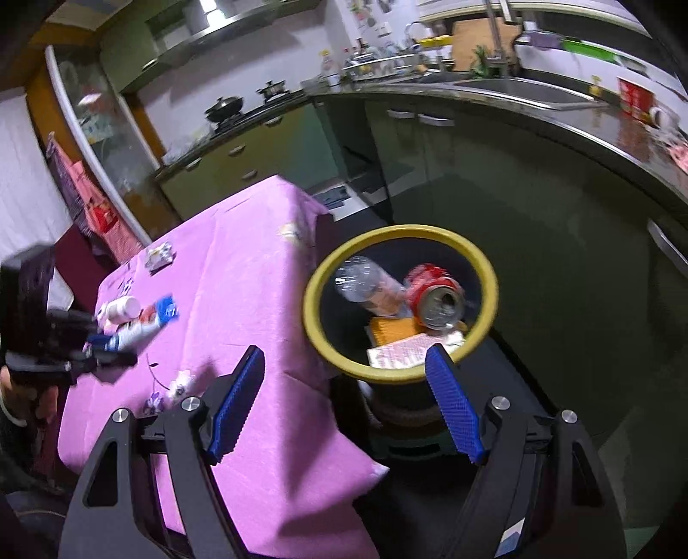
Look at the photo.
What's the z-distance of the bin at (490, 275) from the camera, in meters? Roughly 0.274 m.
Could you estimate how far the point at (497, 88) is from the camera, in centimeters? Roughly 57.2 cm.
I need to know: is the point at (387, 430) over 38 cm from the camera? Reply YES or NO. YES.
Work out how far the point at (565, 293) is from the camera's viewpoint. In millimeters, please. Roughly 409 mm.
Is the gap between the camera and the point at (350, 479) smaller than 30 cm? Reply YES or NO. YES.
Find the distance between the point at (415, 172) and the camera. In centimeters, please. Roughly 85.1 cm.
